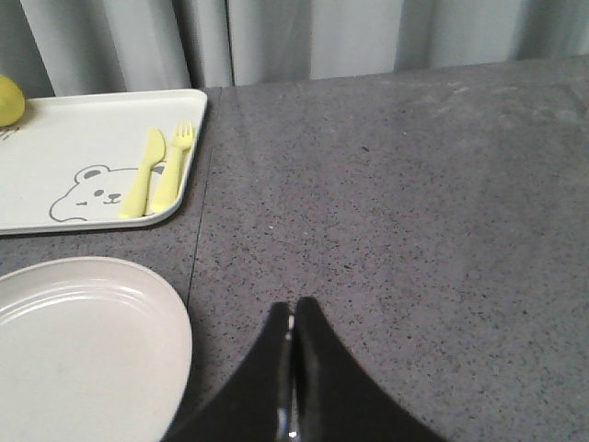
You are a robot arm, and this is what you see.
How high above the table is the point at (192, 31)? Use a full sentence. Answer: The point at (192, 31) is 6.9 centimeters above the table.
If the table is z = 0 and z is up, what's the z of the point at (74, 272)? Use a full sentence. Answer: Relative to the table, the height of the point at (74, 272) is 1.9 centimeters.
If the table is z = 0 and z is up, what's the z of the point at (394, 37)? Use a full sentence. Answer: Relative to the table, the height of the point at (394, 37) is 4.4 centimeters.
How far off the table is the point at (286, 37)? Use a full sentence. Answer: Relative to the table, the height of the point at (286, 37) is 5.0 centimeters.
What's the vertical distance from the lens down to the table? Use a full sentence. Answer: The lens's height over the table is 26.8 centimeters.
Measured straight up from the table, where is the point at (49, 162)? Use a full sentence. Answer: Measured up from the table, the point at (49, 162) is at 0.0 centimeters.
